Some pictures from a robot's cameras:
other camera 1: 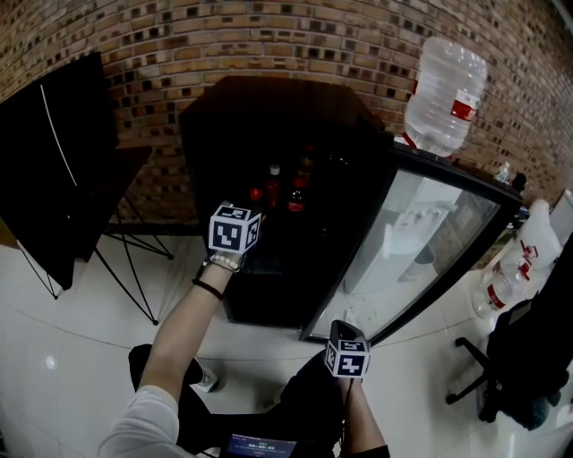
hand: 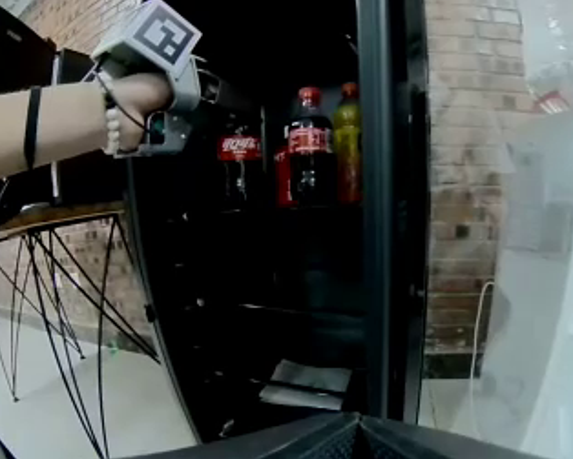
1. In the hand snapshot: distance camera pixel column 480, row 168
0.819 m
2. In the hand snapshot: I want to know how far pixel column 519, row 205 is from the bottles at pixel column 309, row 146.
0.591 m
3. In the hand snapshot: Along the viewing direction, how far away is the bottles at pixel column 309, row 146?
0.373 m
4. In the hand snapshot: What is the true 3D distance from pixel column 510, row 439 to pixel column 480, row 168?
0.910 m
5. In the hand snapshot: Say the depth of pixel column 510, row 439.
0.450 m
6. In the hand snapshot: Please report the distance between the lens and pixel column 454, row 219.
0.887 m
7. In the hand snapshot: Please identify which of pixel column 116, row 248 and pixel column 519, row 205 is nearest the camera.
pixel column 519, row 205
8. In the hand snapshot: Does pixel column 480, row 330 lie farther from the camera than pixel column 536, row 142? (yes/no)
yes
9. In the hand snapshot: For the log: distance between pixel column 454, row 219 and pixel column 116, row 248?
1.682 m
